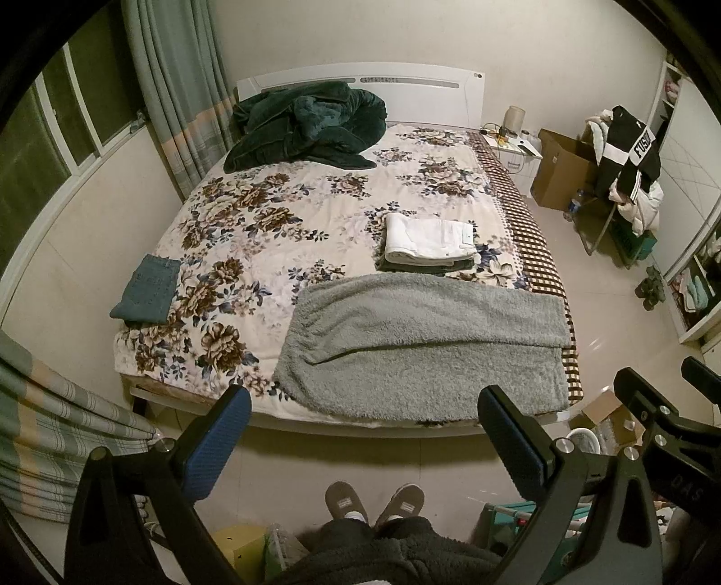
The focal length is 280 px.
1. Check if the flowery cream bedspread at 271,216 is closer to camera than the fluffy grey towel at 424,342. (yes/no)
no
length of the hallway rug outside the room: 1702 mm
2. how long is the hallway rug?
1702 mm
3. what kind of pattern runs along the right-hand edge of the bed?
it's a dark and light checked pattern.
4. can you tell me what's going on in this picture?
someone is standing at the foot of a bed in a bedroom, with several folded or bunched-up cloths lying on it and two black gripper jaws in the foreground.
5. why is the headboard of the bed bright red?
the headboard isn't red, it's white.
